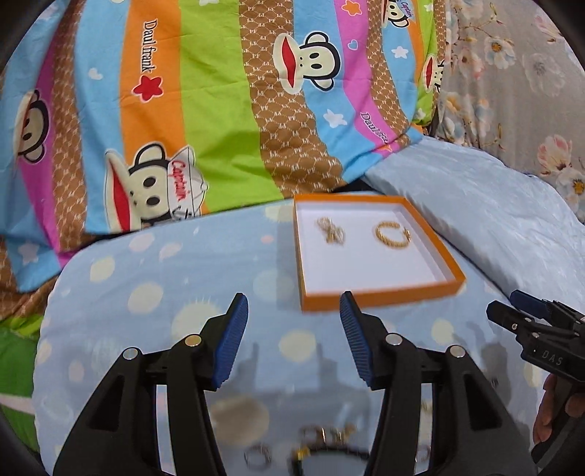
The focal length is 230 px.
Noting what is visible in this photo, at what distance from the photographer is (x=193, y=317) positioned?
0.212 meters

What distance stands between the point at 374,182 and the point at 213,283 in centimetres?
37.1

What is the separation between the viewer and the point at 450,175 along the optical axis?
0.472 metres

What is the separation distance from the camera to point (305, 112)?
1.512 feet

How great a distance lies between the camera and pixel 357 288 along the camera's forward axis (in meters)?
0.253

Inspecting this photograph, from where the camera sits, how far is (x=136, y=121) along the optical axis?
1.021 ft

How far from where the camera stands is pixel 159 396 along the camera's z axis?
14.0 cm

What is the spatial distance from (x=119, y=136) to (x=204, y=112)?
178mm

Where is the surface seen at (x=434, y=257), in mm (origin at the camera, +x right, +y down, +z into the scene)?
(211, 28, 286)

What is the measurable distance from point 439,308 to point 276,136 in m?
0.425

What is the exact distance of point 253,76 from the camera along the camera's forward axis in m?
0.401

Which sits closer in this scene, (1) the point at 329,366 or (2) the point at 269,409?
(2) the point at 269,409

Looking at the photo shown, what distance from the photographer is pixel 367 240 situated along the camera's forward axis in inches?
12.78

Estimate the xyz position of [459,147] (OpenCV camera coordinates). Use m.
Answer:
(0.713, -0.385, 0.706)

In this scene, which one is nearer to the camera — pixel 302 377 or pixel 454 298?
pixel 302 377

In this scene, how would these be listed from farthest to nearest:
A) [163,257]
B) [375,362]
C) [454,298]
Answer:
[163,257] > [454,298] > [375,362]

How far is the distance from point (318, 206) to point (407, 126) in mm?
507

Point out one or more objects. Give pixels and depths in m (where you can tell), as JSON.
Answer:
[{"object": "orange tray", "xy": [380, 301], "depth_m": 0.222}, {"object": "pearl bracelet", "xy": [330, 230]}, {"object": "gold bangle", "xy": [391, 234]}]
